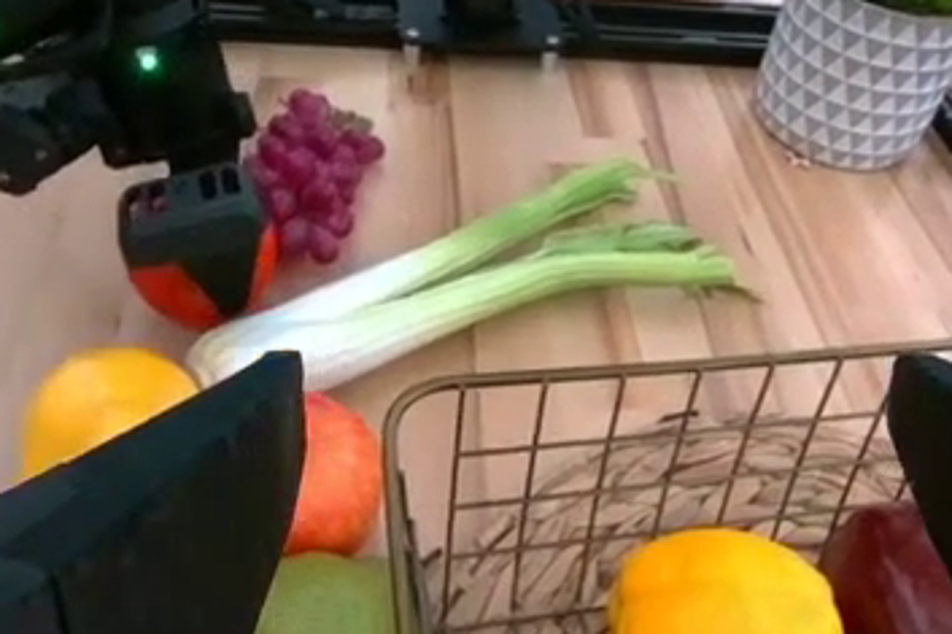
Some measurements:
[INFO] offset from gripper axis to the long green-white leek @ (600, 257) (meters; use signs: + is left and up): [-0.028, -0.128]
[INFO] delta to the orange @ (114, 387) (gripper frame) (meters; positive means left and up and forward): [0.171, -0.118, 0.198]
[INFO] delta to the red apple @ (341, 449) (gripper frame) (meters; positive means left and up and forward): [0.085, -0.145, 0.197]
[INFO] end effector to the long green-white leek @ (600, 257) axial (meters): 0.356
